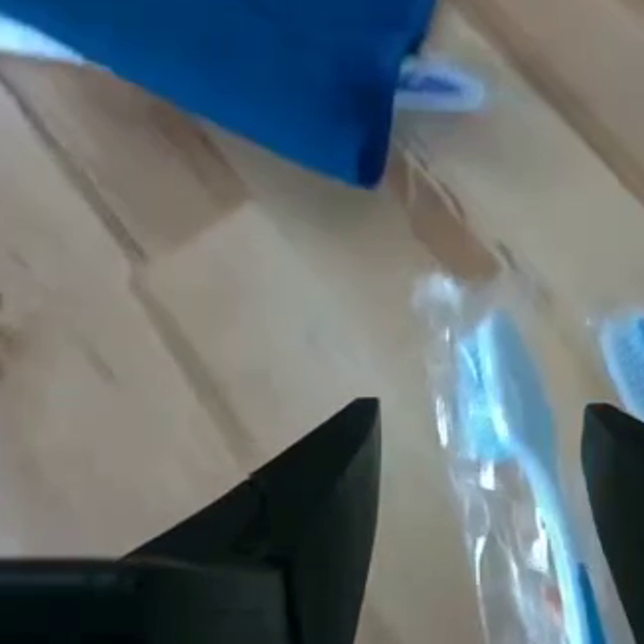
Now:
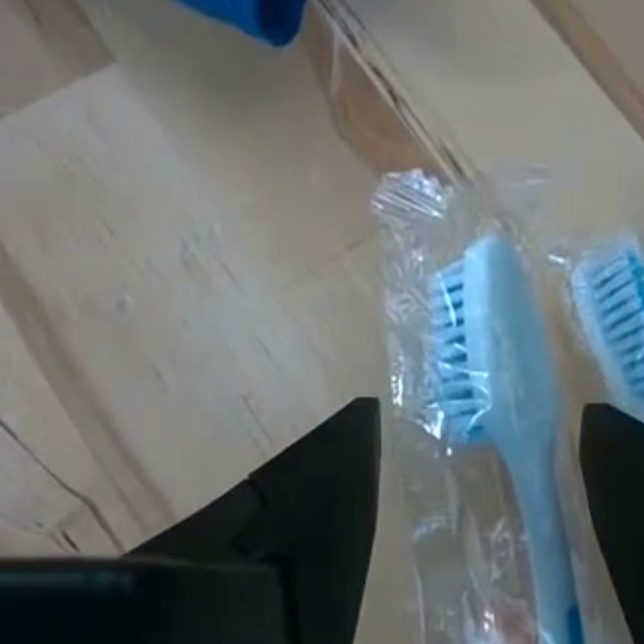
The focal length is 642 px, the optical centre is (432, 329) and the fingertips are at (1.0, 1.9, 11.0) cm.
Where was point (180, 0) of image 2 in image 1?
[301, 163]
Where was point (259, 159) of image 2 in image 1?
[359, 264]
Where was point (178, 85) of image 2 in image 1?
[299, 214]
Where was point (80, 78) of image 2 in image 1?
[230, 213]
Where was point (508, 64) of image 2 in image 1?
[544, 170]
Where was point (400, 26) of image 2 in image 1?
[458, 147]
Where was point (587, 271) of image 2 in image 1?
[611, 332]
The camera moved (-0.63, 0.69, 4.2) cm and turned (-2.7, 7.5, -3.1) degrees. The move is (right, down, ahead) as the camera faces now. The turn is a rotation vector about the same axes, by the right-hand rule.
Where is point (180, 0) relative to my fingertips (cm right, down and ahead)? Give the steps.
Same point in image 1: (301, 163)
Lens distortion: small
Without the rotation = (301, 163) rotated by (2.7, -7.5, 3.1) degrees = (219, 114)
Shift in y = 114 − 0 = 114 px
Pixels from centre = 114 − 329 = -215 px
Depth = (focal length × move down − pixels from centre × move ahead) / shift = (642 × 0.69 − (-215) × 4.2) / 114 = (442.98 − (-903)) / 114 = 1345.98 / 114 = 11.8 cm
Right of the camera = (x − centre x) × depth / focal length = (180 − 432) × 11.8 / 642 = -4.6 cm
Down from the camera = (y − centre y) × depth / focal length = (0 − 329) × 11.8 / 642 = -6.0 cm
Offset = (right, down, depth) − fingertips = (-4.6, -6.0, 11.8) − (1.0, 1.9, 11.0) = (-5.6, -7.9, 0.8) cm
Between the fingers? no
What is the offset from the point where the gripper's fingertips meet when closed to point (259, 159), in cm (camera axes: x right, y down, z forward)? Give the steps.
Same point in image 1: (359, 264)
Lens distortion: small
Without the rotation = (359, 264) rotated by (2.7, -7.5, 3.1) degrees = (276, 225)
Shift in y = 225 − 159 = 66 px
Pixels from centre = 225 − 329 = -104 px
Depth = (focal length × move down − pixels from centre × move ahead) / shift = (642 × 0.69 − (-104) × 4.2) / 66 = (442.98 − (-436.8)) / 66 = 879.78 / 66 = 13.3 cm
Right of the camera = (x − centre x) × depth / focal length = (259 − 432) × 13.3 / 642 = -3.6 cm
Down from the camera = (y − centre y) × depth / focal length = (159 − 329) × 13.3 / 642 = -3.5 cm
Offset = (right, down, depth) − fingertips = (-3.6, -3.5, 13.3) − (1.0, 1.9, 11.0) = (-4.6, -5.4, 2.3) cm
Between the fingers? no
